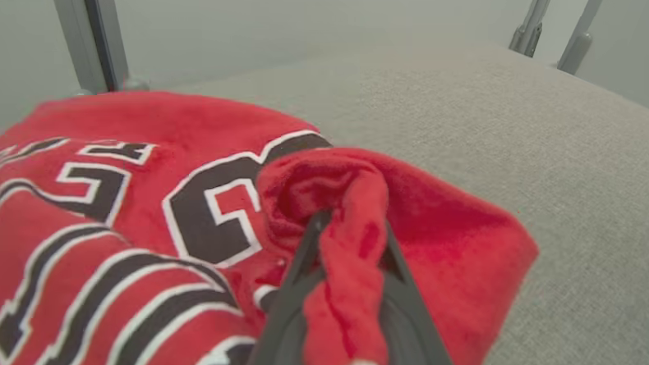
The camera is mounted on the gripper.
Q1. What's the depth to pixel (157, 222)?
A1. 14.5 centimetres

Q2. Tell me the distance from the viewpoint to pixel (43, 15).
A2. 48.5 centimetres

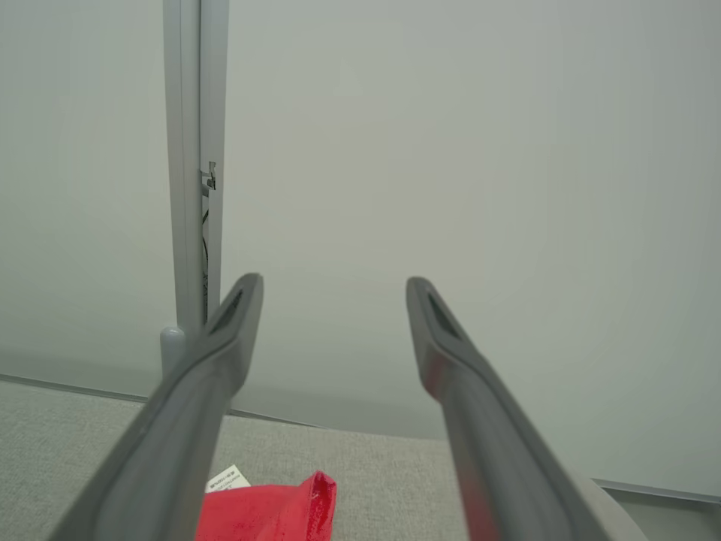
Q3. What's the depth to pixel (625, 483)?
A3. 74.7 centimetres

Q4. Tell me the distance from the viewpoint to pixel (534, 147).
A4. 44.0 centimetres

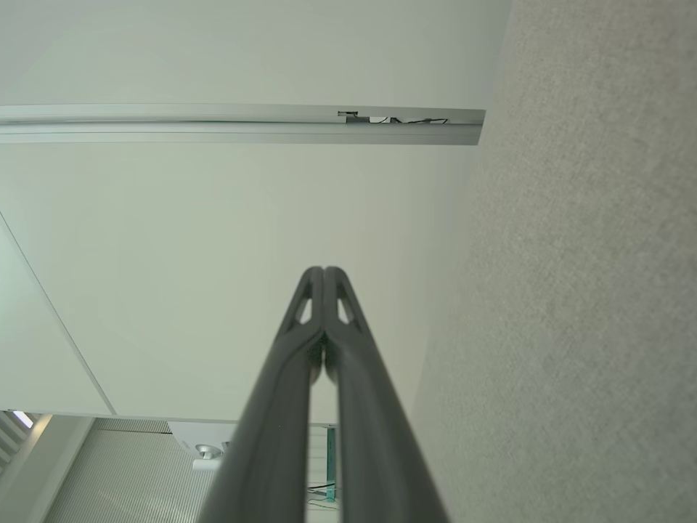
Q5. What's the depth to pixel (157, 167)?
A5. 66.6 centimetres

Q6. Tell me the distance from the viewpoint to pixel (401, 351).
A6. 101.0 centimetres

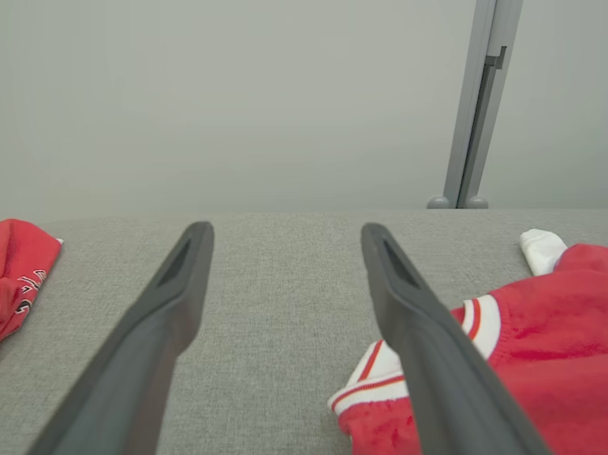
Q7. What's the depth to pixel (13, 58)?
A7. 60.1 centimetres

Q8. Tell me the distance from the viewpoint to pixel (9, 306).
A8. 25.9 centimetres

